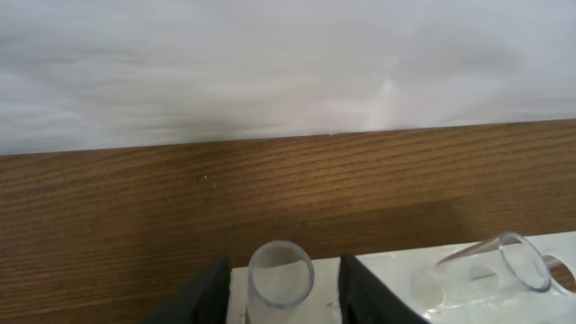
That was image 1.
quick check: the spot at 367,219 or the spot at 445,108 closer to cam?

spot at 367,219

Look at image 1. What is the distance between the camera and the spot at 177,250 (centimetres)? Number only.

20.2

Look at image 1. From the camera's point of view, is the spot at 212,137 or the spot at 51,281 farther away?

spot at 212,137

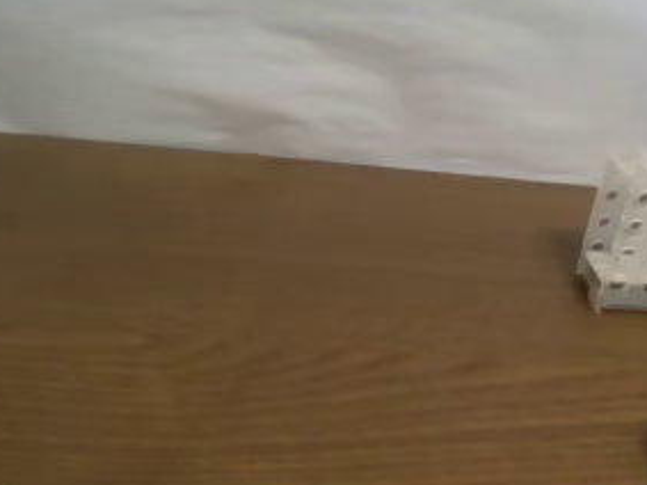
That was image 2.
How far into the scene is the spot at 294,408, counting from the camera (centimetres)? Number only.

36.6

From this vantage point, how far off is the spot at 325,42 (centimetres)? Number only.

59.0

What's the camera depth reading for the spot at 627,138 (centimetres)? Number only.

60.9

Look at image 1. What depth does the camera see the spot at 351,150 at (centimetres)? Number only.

25.9

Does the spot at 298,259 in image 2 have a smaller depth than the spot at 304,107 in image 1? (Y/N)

N

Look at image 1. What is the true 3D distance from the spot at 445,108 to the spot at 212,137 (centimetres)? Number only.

21.1

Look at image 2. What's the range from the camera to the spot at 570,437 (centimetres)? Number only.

35.4

